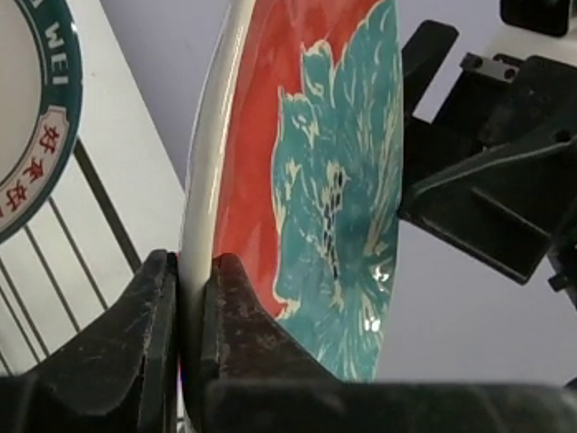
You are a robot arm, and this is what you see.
does the camera sit more than 1700 millimetres from the spot at (455, 25)
(Y/N) N
Looking at this photo, what's the depth of the spot at (357, 308), in mm? A rough figure will do. Say it as you would aloud. Two hundred fifty-three millimetres
Of the two, the spot at (296, 238) and the spot at (123, 268), which is closest to the camera? The spot at (296, 238)
